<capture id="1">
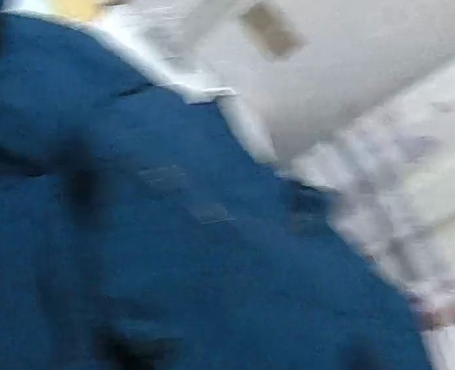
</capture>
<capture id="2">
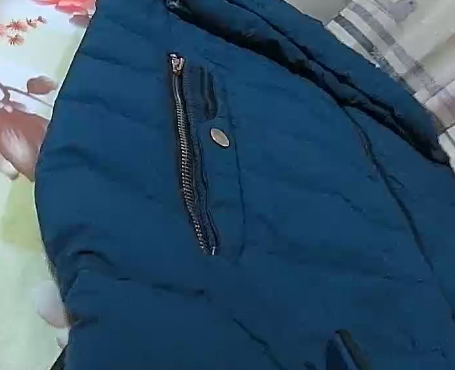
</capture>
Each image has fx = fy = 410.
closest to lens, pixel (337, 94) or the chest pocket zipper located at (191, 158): chest pocket zipper located at (191, 158)
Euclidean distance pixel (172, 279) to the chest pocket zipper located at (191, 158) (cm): 6.8
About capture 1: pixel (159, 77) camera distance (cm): 78.2
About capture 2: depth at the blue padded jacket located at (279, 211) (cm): 19.3
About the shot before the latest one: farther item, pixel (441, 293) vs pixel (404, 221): pixel (404, 221)
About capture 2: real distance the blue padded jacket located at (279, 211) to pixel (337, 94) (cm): 24.8
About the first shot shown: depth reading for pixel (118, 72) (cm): 25.6
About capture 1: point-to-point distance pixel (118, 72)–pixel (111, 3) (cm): 74.6
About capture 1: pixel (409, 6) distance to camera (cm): 96.4
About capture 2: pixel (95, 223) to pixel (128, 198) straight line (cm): 2.0
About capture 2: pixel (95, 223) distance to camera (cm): 13.0
